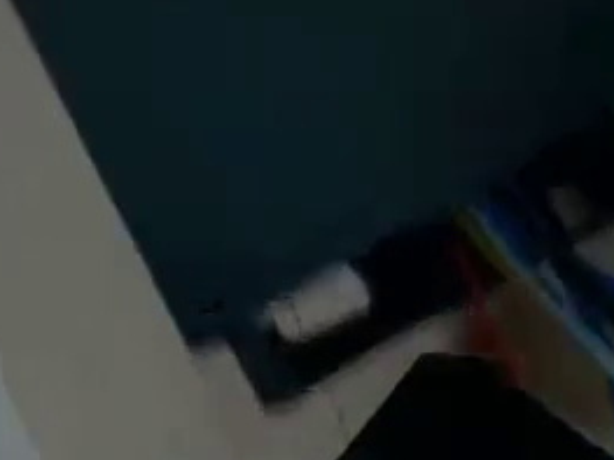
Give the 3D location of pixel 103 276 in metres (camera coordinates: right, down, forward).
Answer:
(-0.035, 0.008, 0.137)

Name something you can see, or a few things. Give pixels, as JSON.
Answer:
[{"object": "strip", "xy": [328, 40]}]

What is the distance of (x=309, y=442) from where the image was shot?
0.12m

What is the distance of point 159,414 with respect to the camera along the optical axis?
5.21 inches

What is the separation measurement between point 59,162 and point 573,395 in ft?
0.32

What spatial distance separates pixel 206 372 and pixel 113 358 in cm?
2.0

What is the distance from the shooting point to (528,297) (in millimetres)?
103

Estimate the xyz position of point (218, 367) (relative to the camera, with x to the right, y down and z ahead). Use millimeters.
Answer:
(-14, 23, 126)

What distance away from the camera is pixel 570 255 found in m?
0.10

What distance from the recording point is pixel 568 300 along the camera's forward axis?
0.10 metres

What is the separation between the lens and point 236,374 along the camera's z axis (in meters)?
0.12

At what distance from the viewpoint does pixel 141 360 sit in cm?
13.4

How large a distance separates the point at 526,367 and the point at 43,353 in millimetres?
90

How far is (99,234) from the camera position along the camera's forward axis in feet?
0.45
